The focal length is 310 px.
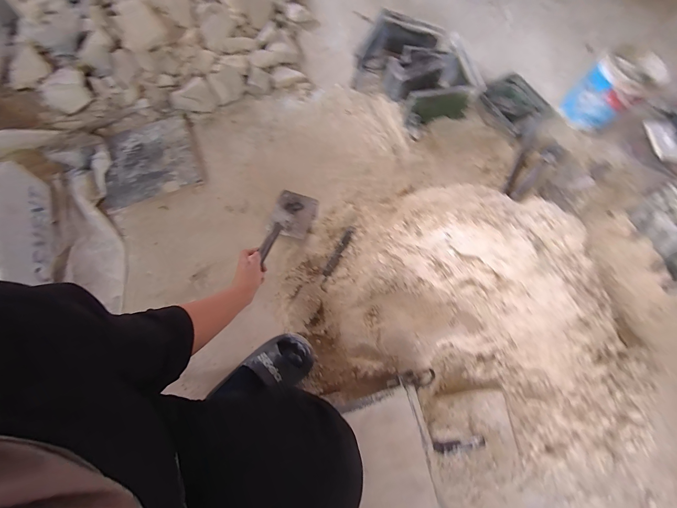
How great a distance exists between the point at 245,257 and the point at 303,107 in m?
0.558

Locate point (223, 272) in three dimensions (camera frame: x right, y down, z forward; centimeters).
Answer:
(-28.1, 4.6, 74.9)

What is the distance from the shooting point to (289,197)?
33.20 inches

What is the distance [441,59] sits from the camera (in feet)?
2.924

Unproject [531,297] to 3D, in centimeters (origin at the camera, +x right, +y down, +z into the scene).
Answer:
(39.6, 9.0, 63.1)

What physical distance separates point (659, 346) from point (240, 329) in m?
1.047

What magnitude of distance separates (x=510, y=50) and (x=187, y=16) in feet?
3.646

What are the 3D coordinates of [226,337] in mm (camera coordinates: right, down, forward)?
(-260, 194, 715)

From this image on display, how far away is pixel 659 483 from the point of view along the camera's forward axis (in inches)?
26.03

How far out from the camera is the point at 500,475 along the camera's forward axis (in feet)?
2.156

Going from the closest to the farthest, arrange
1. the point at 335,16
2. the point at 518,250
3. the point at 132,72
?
1. the point at 518,250
2. the point at 132,72
3. the point at 335,16

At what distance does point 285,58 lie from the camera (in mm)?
952

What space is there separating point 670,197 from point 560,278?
0.412 meters

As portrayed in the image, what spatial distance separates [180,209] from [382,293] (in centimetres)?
56.5

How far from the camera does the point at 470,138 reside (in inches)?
37.23

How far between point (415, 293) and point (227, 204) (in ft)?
1.763

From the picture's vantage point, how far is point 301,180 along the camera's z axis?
863 millimetres

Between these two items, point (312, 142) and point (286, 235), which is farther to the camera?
point (312, 142)

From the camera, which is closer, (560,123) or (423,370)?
(423,370)

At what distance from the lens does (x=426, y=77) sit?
89.2cm

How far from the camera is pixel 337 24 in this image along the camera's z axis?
110.7 centimetres

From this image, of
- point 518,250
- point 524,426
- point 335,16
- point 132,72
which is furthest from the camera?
point 335,16

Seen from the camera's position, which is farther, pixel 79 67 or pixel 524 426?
pixel 79 67
